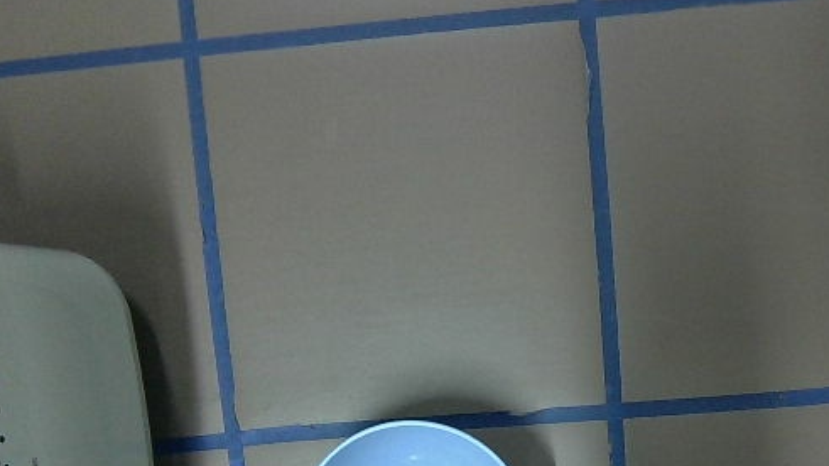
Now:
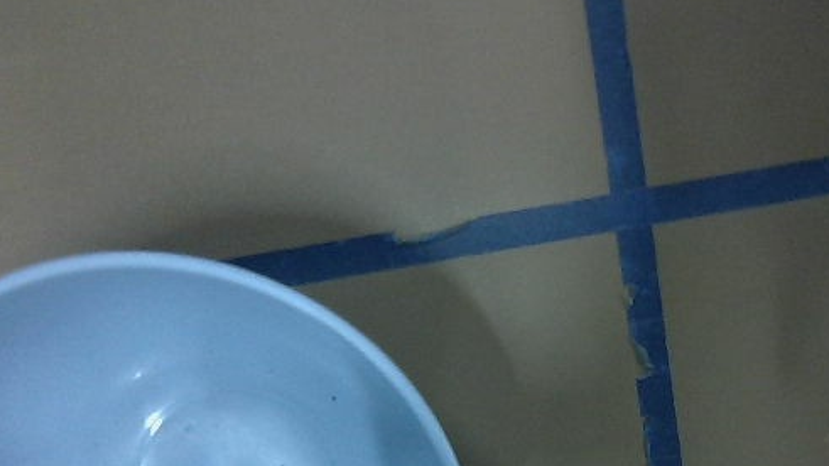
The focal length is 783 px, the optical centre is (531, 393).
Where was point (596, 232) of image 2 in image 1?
[599, 419]
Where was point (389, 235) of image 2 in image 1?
[509, 412]
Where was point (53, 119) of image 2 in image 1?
[380, 356]
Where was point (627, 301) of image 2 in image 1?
[609, 451]
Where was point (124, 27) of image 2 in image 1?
[414, 323]
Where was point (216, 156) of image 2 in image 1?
[443, 376]
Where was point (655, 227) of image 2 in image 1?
[624, 420]
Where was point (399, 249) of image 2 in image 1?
[513, 418]
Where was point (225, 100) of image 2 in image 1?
[450, 354]
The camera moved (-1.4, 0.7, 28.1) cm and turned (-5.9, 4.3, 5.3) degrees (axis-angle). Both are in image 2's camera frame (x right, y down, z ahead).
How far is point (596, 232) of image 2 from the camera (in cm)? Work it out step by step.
Same point in image 1: (599, 419)
Lens distortion: small
With the camera's turn undone = (599, 419) rotated by (5.9, -4.3, -5.3) degrees = (539, 335)
Shift in y = 335 − 232 = 103 px
Pixels from centre = 335 − 393 = -58 px
Depth = (focal length × move down − pixels from centre × move ahead) ÷ shift = (783 × 0.7 − (-58) × 28.1) ÷ 103 = (548.1 − (-1629.8)) ÷ 103 = 2177.9 ÷ 103 = 21.1 cm
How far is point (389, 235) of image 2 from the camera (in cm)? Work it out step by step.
Same point in image 1: (509, 412)
Lens distortion: small
With the camera's turn undone = (509, 412) rotated by (5.9, -4.3, -5.3) degrees = (448, 336)
Shift in y = 336 − 235 = 101 px
Pixels from centre = 336 − 393 = -57 px
Depth = (focal length × move down − pixels from centre × move ahead) ÷ shift = (783 × 0.7 − (-57) × 28.1) ÷ 101 = (548.1 − (-1601.7)) ÷ 101 = 2149.8 ÷ 101 = 21.3 cm
